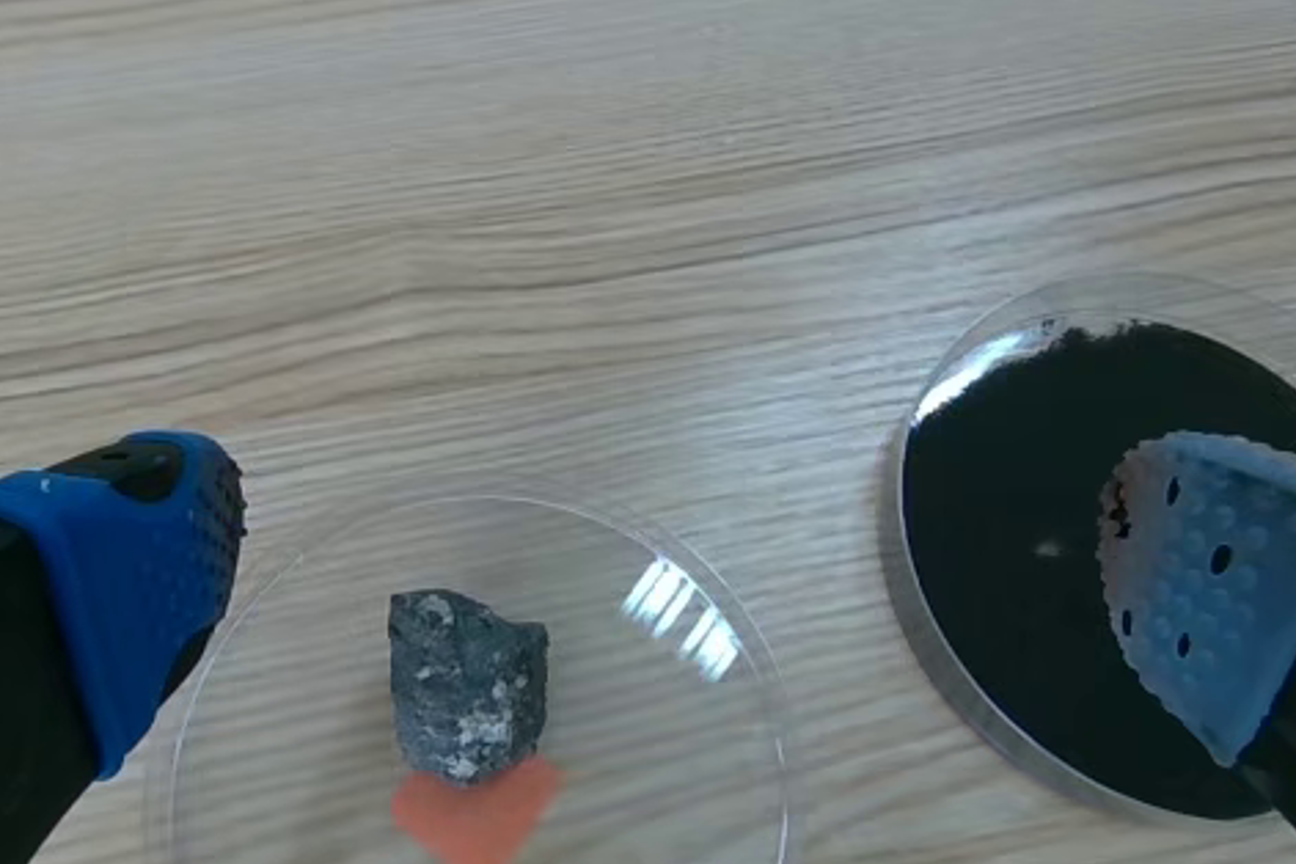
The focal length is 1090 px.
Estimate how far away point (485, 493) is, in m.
0.184
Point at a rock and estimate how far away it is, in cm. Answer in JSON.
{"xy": [466, 667], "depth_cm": 14.9}
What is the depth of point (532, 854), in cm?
16.2
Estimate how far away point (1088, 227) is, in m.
0.207
